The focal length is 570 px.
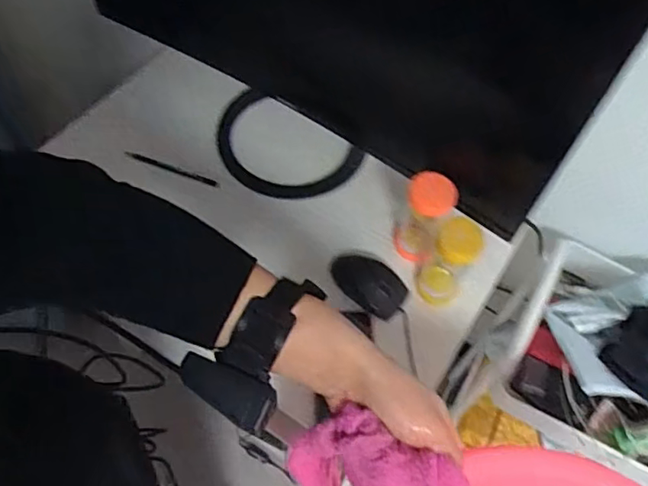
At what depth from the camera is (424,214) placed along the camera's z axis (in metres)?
0.685

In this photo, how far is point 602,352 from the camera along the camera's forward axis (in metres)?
0.706

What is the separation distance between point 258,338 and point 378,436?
0.103 m

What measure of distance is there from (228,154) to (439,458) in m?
0.578

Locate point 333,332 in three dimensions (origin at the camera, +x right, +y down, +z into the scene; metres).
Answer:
(0.006, 0.061, 0.387)

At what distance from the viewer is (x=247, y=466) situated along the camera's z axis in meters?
1.292

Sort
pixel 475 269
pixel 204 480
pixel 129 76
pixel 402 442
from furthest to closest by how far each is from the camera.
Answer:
1. pixel 204 480
2. pixel 129 76
3. pixel 475 269
4. pixel 402 442

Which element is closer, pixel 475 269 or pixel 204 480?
pixel 475 269

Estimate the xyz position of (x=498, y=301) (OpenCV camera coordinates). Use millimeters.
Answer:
(337, 113, 1088)

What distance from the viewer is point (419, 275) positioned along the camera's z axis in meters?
0.762

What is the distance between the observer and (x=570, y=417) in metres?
0.751

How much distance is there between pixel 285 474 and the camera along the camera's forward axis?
128.9cm

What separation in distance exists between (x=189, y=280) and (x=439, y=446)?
0.655ft

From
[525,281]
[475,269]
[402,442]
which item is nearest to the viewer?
[402,442]

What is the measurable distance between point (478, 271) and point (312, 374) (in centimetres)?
42.1

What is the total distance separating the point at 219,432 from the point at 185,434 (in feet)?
0.247

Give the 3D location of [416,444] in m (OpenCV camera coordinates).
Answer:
(0.061, 0.133, 0.373)

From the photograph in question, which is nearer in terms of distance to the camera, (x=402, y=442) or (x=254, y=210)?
(x=402, y=442)

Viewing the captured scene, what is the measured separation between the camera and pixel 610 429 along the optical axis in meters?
0.759

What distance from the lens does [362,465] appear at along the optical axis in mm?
366

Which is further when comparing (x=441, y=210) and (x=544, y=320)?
(x=544, y=320)

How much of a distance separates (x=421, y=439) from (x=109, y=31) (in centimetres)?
79.2

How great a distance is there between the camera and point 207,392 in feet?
1.289
